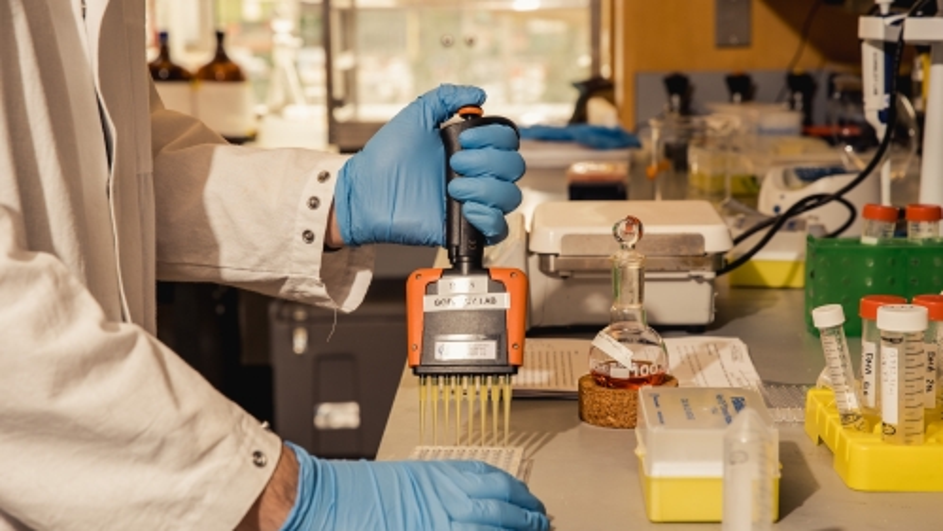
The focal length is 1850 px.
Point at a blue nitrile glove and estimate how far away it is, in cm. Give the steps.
Location: (411, 497)
Edge pixels: (297, 494), (543, 505)
Size in the image = √((543 - 297)² + (505 - 494)²) = 246 px
Real size ≈ 18.3 cm
Depth = focal length × real size / size in the image = 1850 × 18.3 / 246 = 137.6 cm
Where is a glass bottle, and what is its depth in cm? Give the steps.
Location: (628, 322)
Edge pixels: (628, 218), (628, 388)
Size in the image = 388 - 218 = 170 px
Real size ≈ 14.8 cm
Depth = focal length × real size / size in the image = 1850 × 14.8 / 170 = 161.1 cm
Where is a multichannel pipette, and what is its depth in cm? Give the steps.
Location: (463, 325)
Edge pixels: (463, 443), (467, 106)
Size in the image = √((467 - 463)² + (443 - 106)²) = 337 px
Real size ≈ 27.5 cm
Depth = focal length × real size / size in the image = 1850 × 27.5 / 337 = 151.0 cm
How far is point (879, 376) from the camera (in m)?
1.458
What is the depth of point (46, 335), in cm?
129.3
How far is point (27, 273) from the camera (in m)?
1.291
